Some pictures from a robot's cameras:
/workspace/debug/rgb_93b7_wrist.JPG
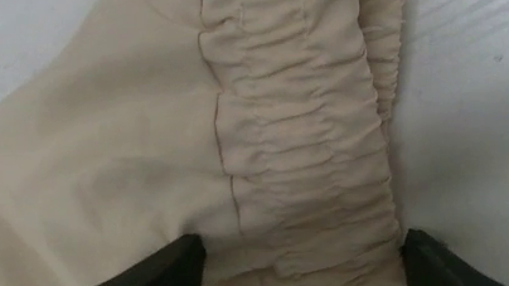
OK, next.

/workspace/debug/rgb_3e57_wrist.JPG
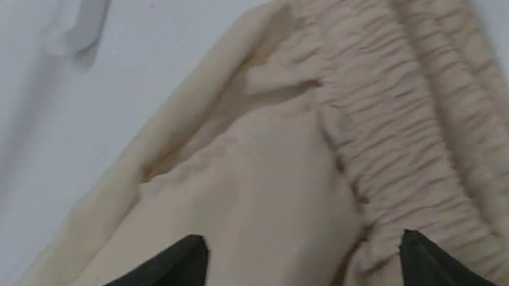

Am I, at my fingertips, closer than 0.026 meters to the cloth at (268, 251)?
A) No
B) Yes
A) No

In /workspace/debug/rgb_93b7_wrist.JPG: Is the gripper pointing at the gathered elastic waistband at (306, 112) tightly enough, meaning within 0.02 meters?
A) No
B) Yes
A) No

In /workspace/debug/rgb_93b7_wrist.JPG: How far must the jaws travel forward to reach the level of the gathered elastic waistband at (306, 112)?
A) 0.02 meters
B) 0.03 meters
A) 0.02 meters

